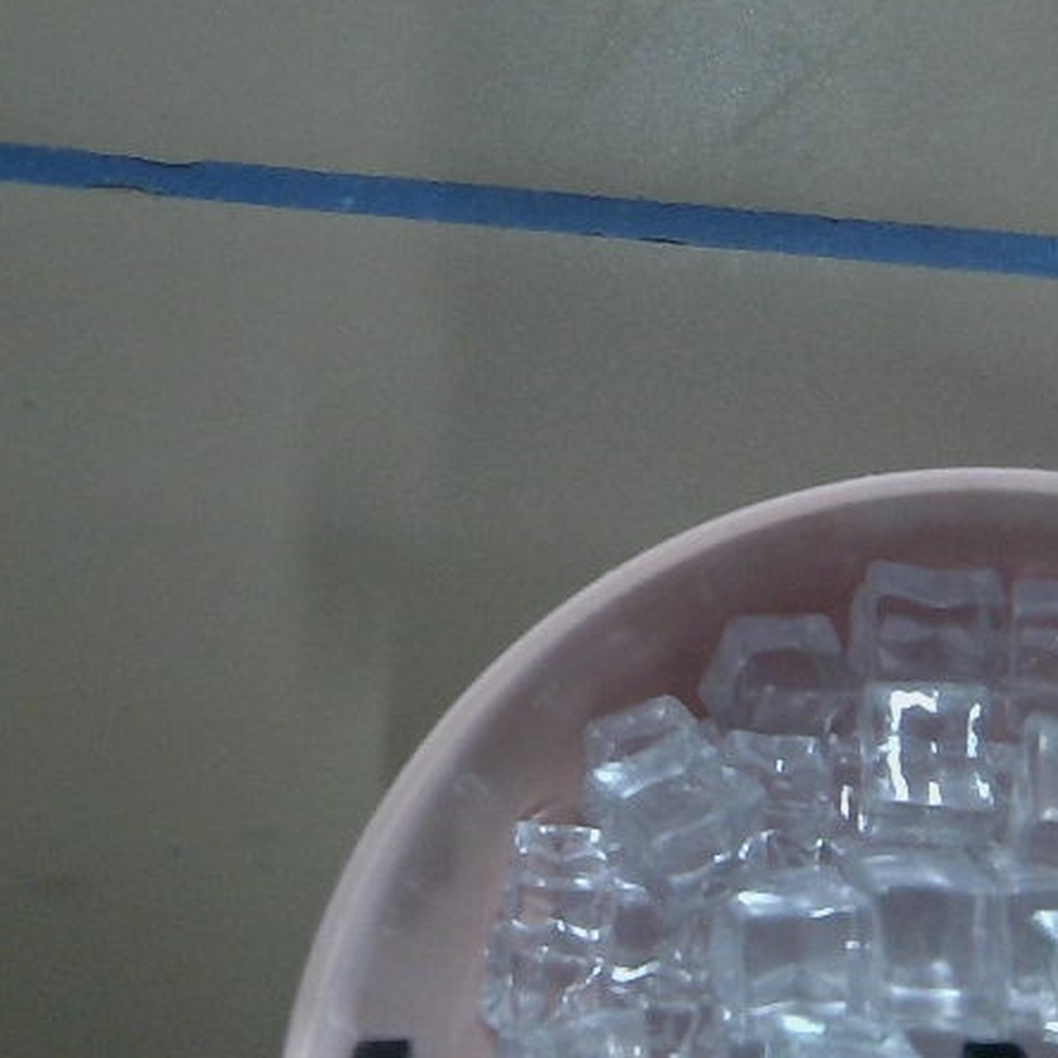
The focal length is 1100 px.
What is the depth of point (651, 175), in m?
0.270
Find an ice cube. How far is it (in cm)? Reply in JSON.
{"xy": [780, 675], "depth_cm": 21.1}
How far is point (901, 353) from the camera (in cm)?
26.3
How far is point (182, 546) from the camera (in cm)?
26.6
